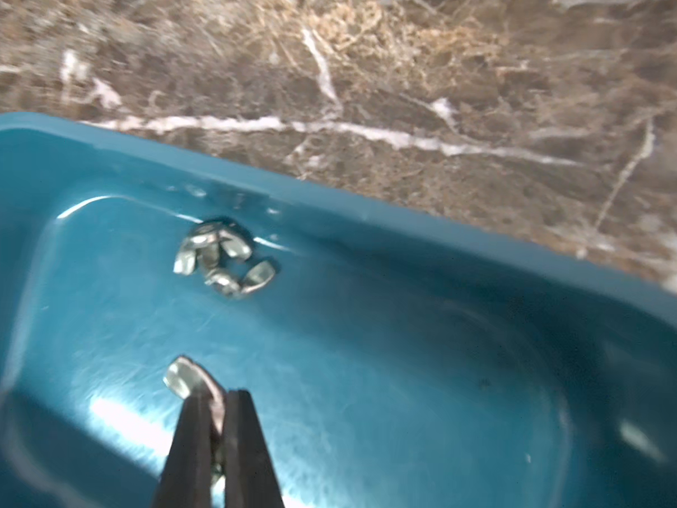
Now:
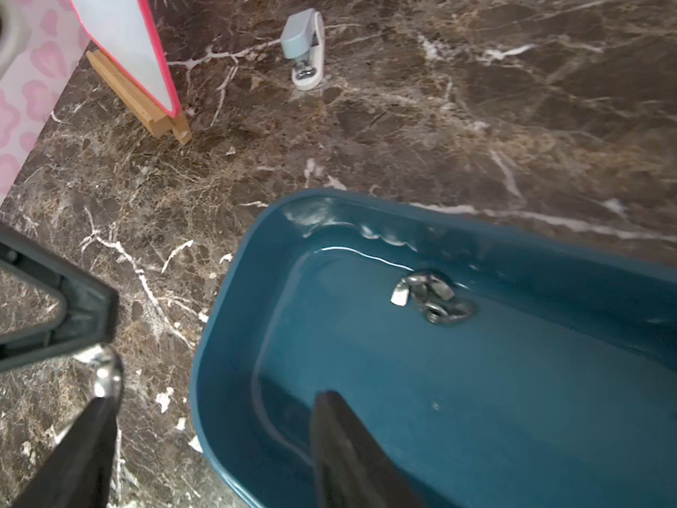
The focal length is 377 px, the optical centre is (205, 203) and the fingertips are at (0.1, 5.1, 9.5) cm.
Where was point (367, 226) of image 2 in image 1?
[122, 168]
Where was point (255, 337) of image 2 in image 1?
out of view
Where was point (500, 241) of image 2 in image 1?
[291, 202]
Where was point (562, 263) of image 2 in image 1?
[367, 228]
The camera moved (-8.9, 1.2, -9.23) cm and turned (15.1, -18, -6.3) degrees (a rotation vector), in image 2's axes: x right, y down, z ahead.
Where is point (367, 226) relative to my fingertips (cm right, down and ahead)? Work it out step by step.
Same point in image 1: (122, 168)
Lens distortion: small
Without the rotation = (122, 168) rotated by (-15.1, 18, 6.3) degrees = (241, 266)
Shift in x = 241 − 367 = -126 px
Pixels from centre = 241 − 205 = 36 px
Depth = (focal length × move right − pixels from centre × move ahead) ÷ shift = (377 × (-8.9) − 36 × (-9.23)) ÷ (-126) = (-3355.3 − (-332.28)) ÷ (-126) = -3023.02 ÷ (-126) = 24.0 cm
Right of the camera = (x − centre x) × depth ÷ focal length = (367 − 205) × 24.0 ÷ 377 = 10.3 cm
Down from the camera = (y − centre y) × depth ÷ focal length = (226 − 203) × 24.0 ÷ 377 = 1.5 cm
From the fingertips = (right, down, depth) − fingertips = (10.3, 1.5, 24.0) − (0.1, 5.1, 9.5) = (10.2, -3.6, 14.5) cm
Would the fingertips close on that exact spot? no
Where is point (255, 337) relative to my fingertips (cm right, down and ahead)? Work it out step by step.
Same point in image 1: out of view, so can't triangulate
Estimated depth ≈ 27.0 cm
Right of the camera ≈ 3.5 cm
Down from the camera ≈ 9.0 cm
From the fingertips = (right, down, depth) − fingertips = (3.5, 9.0, 27.0) − (0.1, 5.1, 9.5) = (3.4, 3.9, 17.5) cm
Would the fingertips close on that exact spot? no
